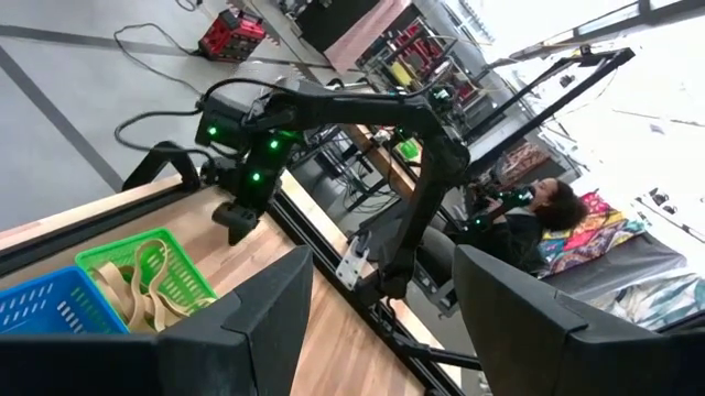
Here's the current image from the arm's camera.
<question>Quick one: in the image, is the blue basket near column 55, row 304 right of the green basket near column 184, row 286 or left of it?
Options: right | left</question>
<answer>left</answer>
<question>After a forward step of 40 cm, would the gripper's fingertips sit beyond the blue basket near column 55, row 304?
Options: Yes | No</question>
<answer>Yes</answer>
